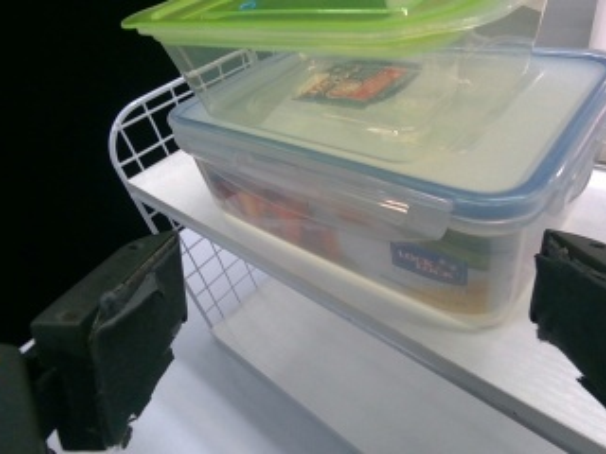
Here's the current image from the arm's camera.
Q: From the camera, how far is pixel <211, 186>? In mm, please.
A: 243 mm
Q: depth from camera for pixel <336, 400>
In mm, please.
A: 346 mm
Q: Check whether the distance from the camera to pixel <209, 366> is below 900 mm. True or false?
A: True
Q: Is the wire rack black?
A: No, it's white.
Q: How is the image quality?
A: The image is somewhat soft and grainy, with a bright shelf against a very dark area at the left.
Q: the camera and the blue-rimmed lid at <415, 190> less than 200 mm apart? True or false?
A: True
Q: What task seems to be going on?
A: The gripper seems to be approaching stacked plastic containers on a shelf, perhaps to pick one up.
